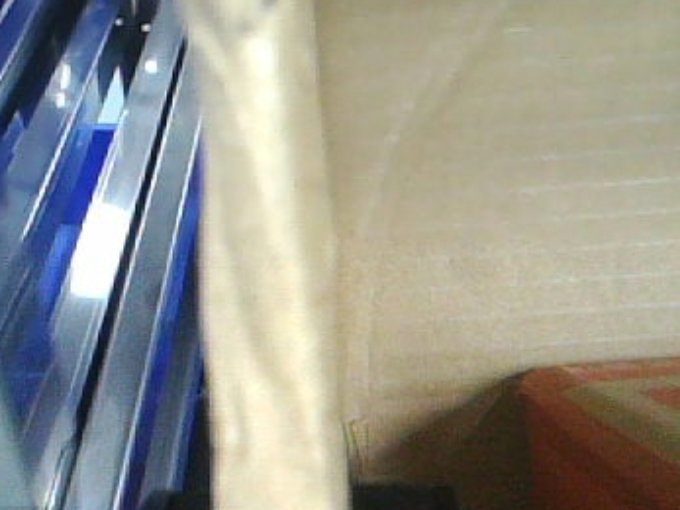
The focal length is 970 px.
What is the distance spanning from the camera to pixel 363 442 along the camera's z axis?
0.25 meters

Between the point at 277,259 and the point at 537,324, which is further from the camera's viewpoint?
the point at 537,324

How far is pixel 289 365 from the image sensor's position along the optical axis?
7.2 centimetres

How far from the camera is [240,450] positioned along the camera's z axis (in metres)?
0.07

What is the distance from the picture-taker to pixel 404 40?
0.25 meters

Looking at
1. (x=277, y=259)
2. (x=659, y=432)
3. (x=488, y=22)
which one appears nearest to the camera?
(x=277, y=259)

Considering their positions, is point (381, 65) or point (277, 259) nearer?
point (277, 259)

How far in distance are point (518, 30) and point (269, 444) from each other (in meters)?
0.20

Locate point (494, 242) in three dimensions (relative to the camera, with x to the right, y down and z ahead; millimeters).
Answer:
(40, -3, 255)

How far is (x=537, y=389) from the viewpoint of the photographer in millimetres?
241

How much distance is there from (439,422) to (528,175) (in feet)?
0.22

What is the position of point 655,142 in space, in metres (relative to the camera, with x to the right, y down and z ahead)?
(0.080, -0.029, 0.255)

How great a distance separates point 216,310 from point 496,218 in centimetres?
18.9

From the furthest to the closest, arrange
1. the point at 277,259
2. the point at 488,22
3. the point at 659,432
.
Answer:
1. the point at 488,22
2. the point at 659,432
3. the point at 277,259

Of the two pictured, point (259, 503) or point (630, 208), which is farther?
point (630, 208)

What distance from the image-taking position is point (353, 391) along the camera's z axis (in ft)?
0.83

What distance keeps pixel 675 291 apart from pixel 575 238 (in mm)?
30

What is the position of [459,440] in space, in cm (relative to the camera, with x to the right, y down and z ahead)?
(3.1, 4.9, 25.6)

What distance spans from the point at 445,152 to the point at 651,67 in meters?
0.06

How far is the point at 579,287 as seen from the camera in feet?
0.84

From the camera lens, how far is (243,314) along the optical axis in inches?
2.81

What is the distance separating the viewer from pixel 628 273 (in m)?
0.26
